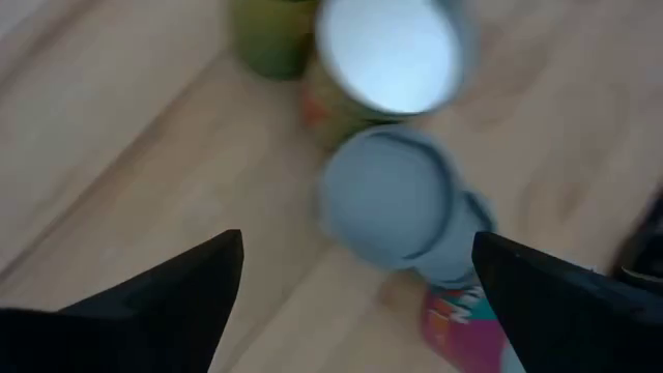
[INFO] sensor-to-low blue-grey tin near <394, 202> distance (mm): 165
[INFO] far object point <296, 132> vs point <506, 258>: point <296, 132>
[INFO] the shiny lid near <388, 52> / the low blue-grey tin near <394, 202> distance (mm): 69
